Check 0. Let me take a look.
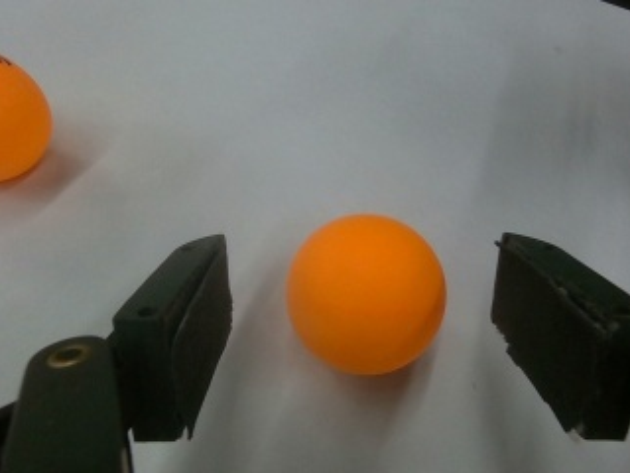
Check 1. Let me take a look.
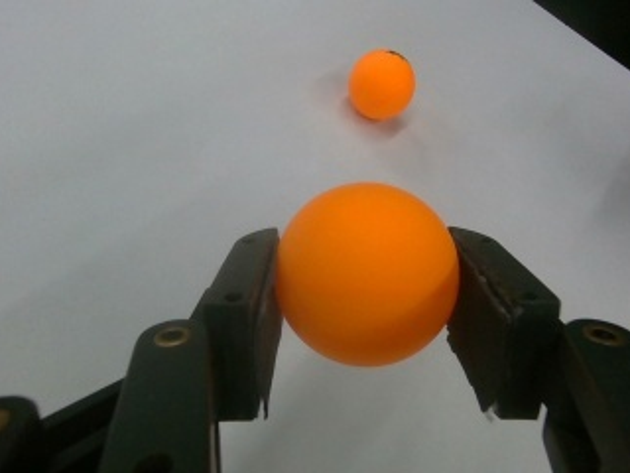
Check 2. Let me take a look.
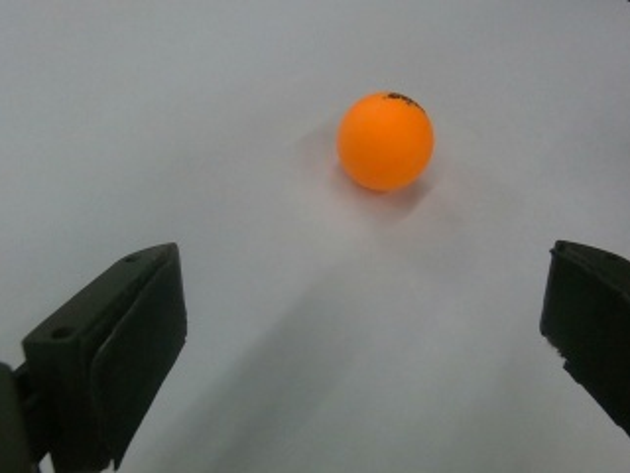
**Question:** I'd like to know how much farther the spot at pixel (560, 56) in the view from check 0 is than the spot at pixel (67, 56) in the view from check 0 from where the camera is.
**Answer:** 5.4 centimeters

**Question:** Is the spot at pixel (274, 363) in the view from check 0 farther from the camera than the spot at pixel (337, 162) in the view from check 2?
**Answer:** no

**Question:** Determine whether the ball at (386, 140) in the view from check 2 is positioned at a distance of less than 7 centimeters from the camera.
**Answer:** no

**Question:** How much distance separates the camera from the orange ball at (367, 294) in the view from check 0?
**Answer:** 9.2 centimeters

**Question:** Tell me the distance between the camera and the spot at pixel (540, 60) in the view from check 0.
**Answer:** 23.2 centimeters

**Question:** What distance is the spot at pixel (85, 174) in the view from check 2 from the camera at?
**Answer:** 17.6 centimeters

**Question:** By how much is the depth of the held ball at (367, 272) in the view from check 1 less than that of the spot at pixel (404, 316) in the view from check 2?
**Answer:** 8.9 centimeters

